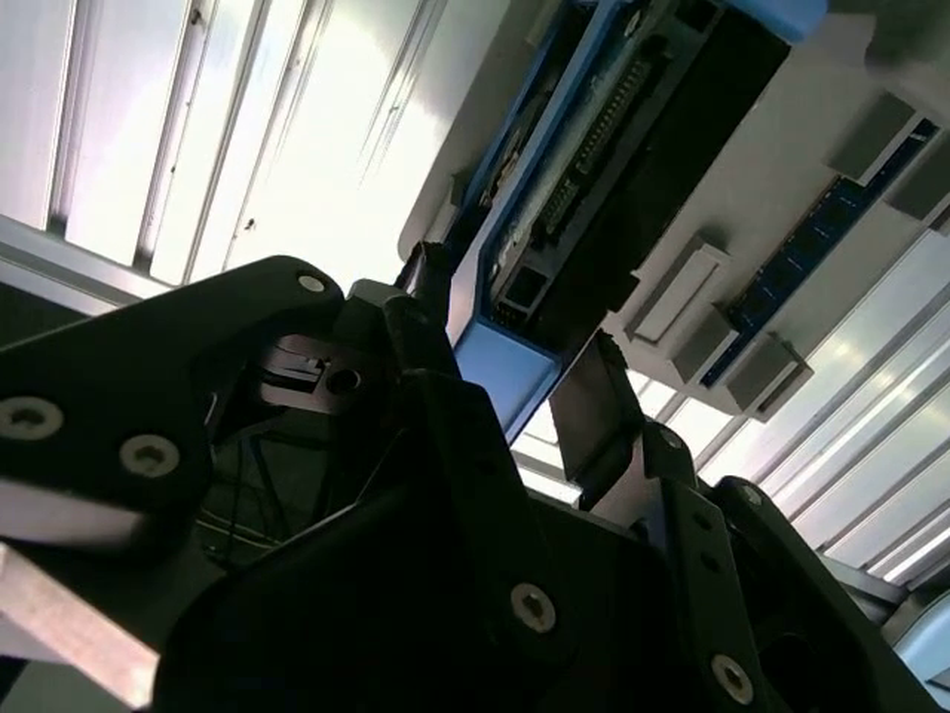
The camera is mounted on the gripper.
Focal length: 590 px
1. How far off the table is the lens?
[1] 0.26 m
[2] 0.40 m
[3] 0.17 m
[1] 0.26 m
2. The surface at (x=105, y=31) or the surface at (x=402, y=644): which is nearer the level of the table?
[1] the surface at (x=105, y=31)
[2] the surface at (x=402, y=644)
[1] the surface at (x=105, y=31)
